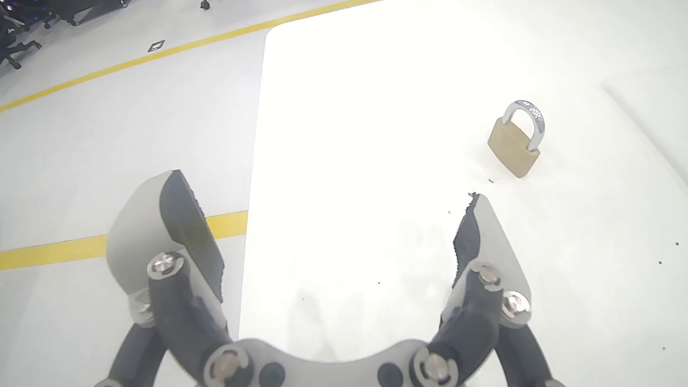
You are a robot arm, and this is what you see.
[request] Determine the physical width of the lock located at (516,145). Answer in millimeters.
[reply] Roughly 43 mm
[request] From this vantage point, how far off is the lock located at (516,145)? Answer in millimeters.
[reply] Roughly 230 mm
